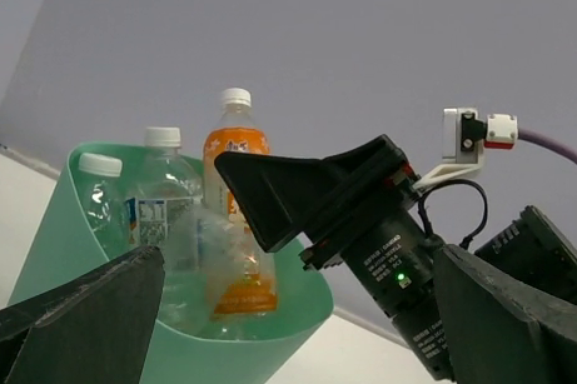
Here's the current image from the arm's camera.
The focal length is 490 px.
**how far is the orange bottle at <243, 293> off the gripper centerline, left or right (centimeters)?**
5.6 cm left.

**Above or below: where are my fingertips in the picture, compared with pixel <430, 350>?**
Above.

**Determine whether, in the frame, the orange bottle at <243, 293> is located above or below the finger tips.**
Below.

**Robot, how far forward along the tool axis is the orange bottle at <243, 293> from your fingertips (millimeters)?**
Approx. 117 mm.

